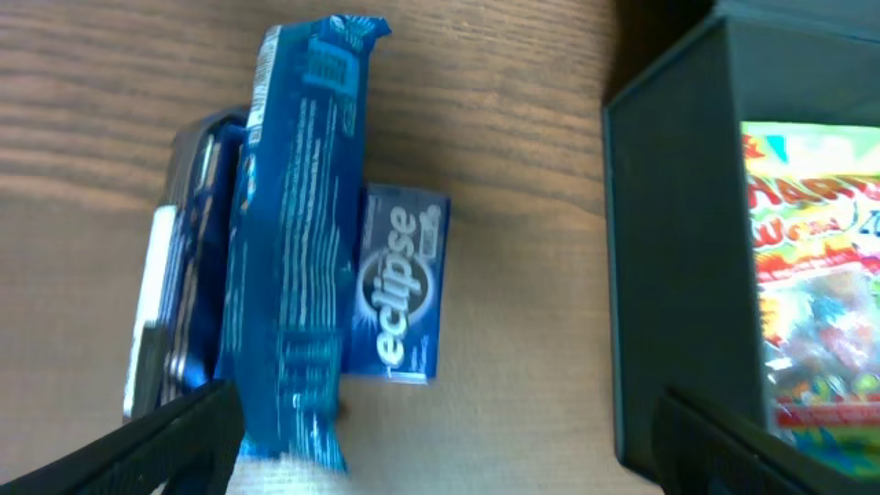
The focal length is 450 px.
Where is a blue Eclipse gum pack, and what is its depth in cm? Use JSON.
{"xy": [404, 213], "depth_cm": 18.5}
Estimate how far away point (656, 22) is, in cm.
25.9
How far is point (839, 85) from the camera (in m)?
0.209
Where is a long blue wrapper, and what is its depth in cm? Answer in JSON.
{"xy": [292, 274], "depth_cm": 15.7}
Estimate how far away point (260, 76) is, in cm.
16.9
